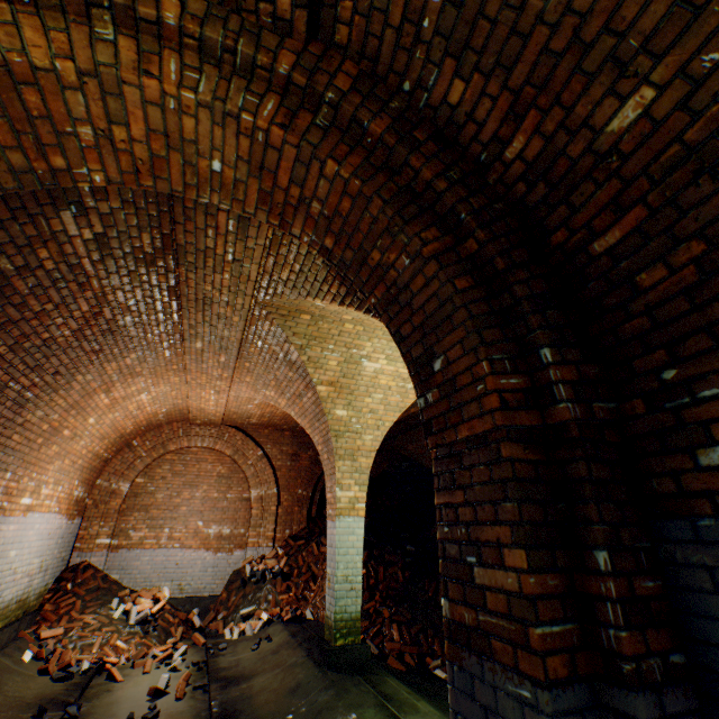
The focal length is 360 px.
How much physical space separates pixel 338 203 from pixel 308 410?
4.60 m

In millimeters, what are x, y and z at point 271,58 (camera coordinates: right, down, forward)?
(-478, -1630, 1950)

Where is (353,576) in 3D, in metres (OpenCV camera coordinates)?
(-0.09, 3.29, 5.43)

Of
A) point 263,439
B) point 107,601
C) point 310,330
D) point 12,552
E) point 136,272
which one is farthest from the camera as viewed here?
point 263,439

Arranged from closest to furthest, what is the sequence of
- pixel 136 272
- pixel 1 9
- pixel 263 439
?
pixel 1 9
pixel 136 272
pixel 263 439

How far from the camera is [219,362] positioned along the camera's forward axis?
6.17 m

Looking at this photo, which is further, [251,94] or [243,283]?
[243,283]

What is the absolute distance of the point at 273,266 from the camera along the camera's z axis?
3992 millimetres

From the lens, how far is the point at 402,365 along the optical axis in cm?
584

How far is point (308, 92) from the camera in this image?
204 cm

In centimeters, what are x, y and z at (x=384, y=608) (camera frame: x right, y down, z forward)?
(51, 502, 726)

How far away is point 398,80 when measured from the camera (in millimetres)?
2178

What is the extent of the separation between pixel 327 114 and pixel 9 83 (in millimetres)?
1475

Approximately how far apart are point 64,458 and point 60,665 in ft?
10.4

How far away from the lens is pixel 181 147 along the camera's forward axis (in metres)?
2.08

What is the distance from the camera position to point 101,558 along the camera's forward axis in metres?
8.41

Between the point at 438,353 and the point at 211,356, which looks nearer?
the point at 438,353

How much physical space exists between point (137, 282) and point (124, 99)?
273cm

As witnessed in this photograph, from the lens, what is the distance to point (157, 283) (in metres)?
4.27

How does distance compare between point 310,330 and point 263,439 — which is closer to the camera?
point 310,330

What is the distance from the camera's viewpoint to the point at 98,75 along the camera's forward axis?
1692 millimetres

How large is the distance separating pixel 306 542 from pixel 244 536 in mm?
1748

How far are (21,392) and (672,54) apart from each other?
6367mm
